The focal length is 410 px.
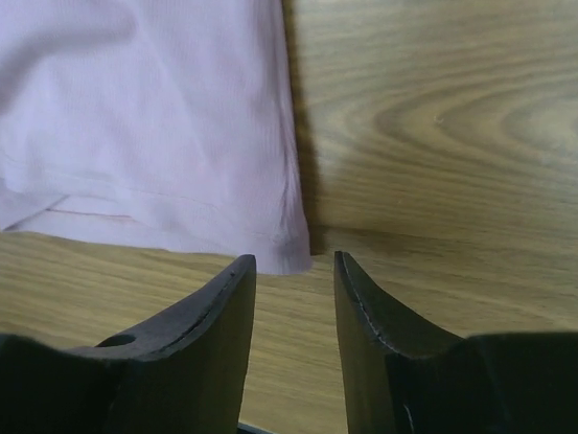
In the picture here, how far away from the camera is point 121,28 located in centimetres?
17.1

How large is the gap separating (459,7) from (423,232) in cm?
7.6

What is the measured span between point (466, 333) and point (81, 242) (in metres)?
0.212

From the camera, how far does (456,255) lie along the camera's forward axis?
151mm

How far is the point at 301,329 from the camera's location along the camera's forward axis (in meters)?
0.200

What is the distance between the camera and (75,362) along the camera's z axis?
0.141ft

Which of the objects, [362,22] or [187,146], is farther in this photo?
[187,146]

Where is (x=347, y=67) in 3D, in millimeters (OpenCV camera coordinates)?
(20, -51, 139)

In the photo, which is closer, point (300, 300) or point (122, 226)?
point (300, 300)

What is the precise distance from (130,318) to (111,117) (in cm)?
12.6

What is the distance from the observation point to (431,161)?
14.0 cm

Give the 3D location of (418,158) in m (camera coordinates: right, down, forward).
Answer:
(0.045, -0.020, 0.142)

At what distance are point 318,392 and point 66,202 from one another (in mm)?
169

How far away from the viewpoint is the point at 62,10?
0.179 meters

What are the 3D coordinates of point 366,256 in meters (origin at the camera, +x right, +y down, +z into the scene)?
(0.032, 0.016, 0.167)

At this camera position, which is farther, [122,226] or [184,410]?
[122,226]

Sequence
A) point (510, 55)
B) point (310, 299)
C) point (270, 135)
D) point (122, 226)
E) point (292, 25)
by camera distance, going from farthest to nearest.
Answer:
1. point (122, 226)
2. point (310, 299)
3. point (270, 135)
4. point (292, 25)
5. point (510, 55)

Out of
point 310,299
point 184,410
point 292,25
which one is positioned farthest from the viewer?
point 310,299

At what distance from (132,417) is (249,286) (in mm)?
75

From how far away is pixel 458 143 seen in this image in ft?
0.440

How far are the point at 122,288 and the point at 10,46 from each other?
135 millimetres

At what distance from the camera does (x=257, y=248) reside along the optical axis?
18.6 cm

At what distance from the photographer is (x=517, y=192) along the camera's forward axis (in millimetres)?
132
